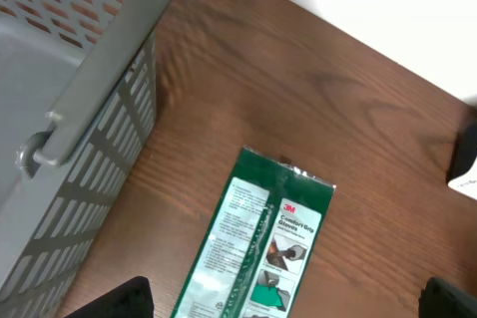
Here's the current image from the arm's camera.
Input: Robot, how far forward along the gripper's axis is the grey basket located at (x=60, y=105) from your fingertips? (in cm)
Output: ~6.6 cm
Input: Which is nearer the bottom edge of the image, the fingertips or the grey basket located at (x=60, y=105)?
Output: The fingertips
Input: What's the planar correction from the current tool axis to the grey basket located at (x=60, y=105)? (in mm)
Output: 95 mm to the left, then 41 mm up
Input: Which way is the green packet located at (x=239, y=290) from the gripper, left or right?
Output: Left
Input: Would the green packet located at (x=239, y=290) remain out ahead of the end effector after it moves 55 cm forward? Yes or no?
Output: No
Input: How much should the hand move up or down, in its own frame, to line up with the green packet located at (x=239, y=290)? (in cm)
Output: 22.4 cm down
